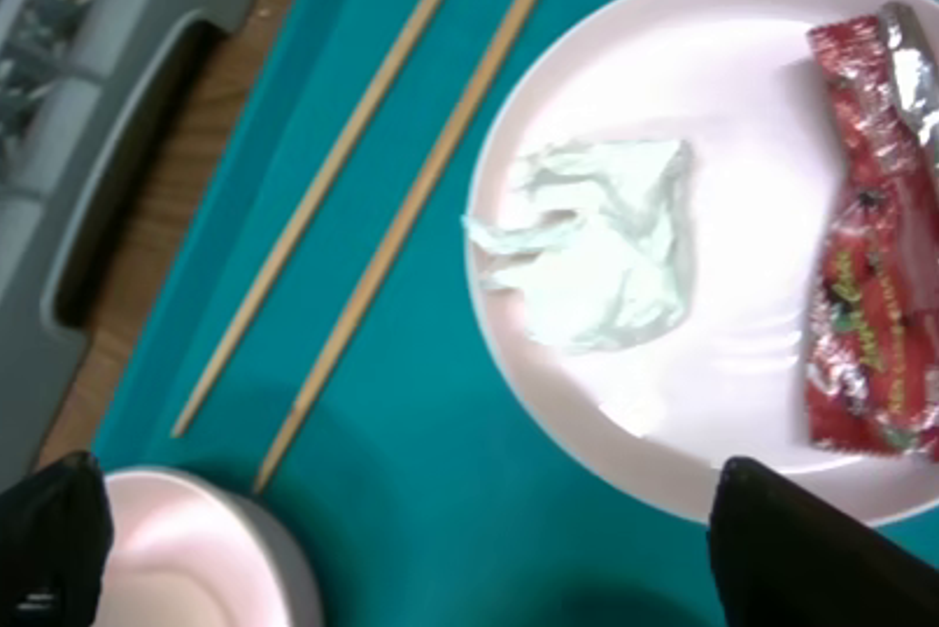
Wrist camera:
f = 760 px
Q1. For the fingers to point straight at the teal tray at pixel (471, 541), how much horizontal and vertical travel is needed? Give it in m.
A1. 0.02 to the right / 0.14 down

Q2. Is the gripper going to be short of the teal tray at pixel (471, 541) even after moving 0.2m in the direction it points?
A2. no

Q3. How far do the arm's fingertips sit from the crinkled red wrapper at pixel (902, 374)? Give it in m. Number only.
A3. 0.20

